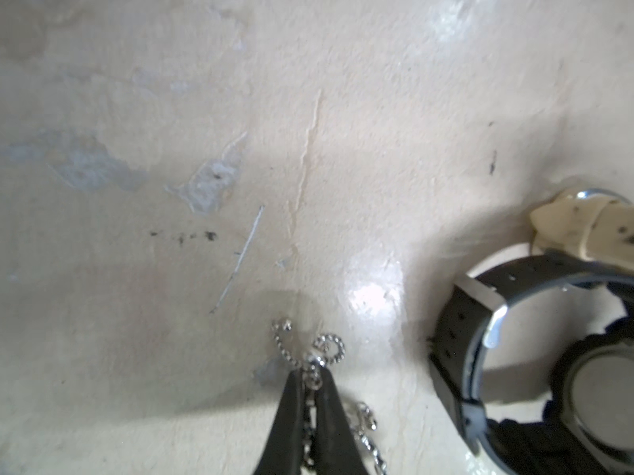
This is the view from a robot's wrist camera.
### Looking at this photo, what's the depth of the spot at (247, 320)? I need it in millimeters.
Somewhere near 96 mm.

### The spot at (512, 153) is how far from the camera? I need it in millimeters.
Approximately 95 mm.

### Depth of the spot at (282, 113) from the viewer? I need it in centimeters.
8.2 cm or so.

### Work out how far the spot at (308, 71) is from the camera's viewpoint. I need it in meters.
0.081 m.

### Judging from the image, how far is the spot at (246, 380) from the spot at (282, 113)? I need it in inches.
It's about 3.6 in.

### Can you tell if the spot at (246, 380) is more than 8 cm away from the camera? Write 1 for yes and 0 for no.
1

